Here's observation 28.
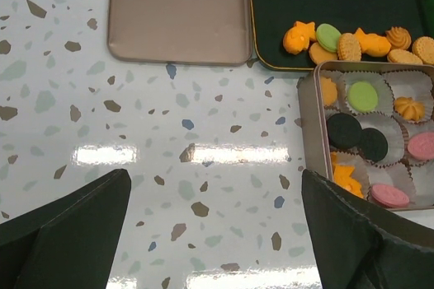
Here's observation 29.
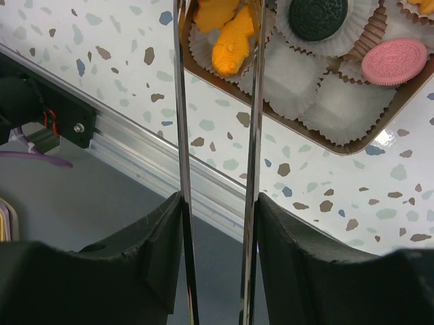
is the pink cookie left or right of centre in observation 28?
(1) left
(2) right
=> (2) right
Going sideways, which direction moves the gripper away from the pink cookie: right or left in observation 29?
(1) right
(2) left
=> (2) left
